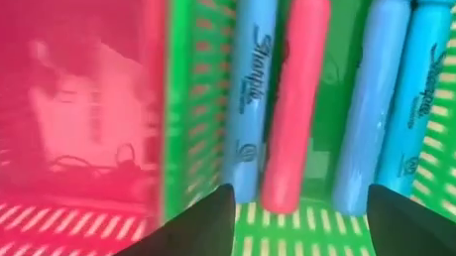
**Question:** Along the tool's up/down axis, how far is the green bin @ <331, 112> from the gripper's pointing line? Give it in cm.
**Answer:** I'd say 1.7 centimeters up.

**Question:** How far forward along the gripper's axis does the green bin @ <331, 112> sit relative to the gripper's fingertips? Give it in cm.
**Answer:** 5.0 centimeters from the fingertips.

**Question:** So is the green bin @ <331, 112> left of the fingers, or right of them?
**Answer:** Right, as far as I can tell.

